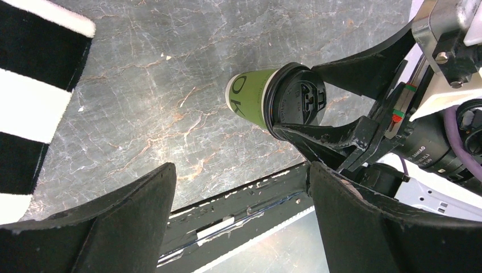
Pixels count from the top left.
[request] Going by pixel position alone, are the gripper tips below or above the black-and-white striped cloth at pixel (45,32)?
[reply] below
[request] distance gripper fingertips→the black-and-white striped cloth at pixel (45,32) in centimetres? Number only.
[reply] 21.6
